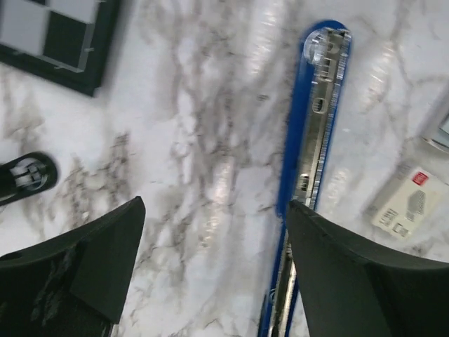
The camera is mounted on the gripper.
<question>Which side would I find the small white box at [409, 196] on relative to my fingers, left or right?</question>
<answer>For the small white box, it's right.</answer>
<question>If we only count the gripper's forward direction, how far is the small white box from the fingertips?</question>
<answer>About 1.3 inches, forward only.</answer>
